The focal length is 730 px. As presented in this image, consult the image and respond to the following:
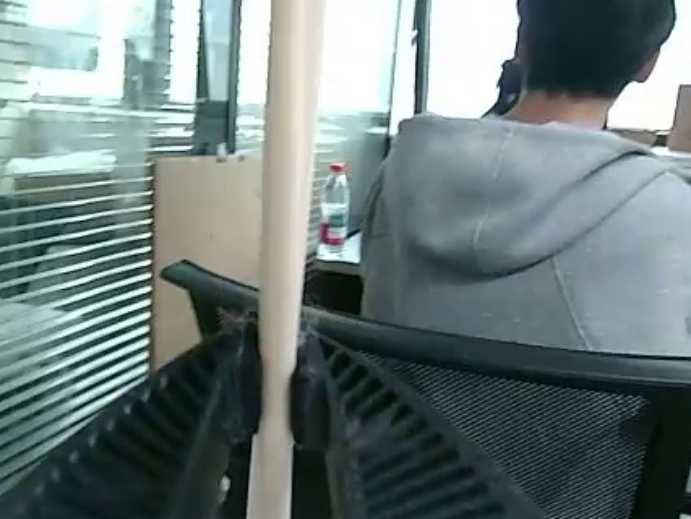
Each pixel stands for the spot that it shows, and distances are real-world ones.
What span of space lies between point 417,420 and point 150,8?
46.55 inches

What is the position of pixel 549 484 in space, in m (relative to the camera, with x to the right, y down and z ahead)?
(0.178, 0.197, 0.660)

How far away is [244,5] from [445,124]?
643 mm

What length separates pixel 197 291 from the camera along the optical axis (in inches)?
28.05

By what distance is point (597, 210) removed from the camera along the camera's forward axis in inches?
33.60

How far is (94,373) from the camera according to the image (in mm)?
1101

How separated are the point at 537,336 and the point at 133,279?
640 mm

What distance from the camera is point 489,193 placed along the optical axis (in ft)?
2.959

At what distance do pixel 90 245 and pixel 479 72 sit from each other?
154.5 centimetres

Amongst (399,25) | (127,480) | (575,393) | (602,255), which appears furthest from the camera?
(399,25)

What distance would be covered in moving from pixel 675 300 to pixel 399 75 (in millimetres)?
1531

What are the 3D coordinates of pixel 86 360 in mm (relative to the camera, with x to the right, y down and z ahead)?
(-386, 151, 1085)

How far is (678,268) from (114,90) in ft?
2.698

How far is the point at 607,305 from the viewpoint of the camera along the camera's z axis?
2.788ft

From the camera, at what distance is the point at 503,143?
35.73 inches

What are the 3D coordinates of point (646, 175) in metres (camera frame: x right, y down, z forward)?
(0.346, -0.097, 0.858)

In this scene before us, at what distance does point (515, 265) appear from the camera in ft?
2.908

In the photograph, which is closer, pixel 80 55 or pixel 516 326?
pixel 516 326

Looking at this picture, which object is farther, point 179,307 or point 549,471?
point 179,307

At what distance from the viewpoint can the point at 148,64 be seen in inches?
46.15

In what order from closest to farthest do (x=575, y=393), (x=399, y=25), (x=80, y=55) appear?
(x=575, y=393) < (x=80, y=55) < (x=399, y=25)

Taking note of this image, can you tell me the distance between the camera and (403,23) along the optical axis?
2.213m

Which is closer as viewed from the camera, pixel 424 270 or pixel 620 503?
pixel 620 503
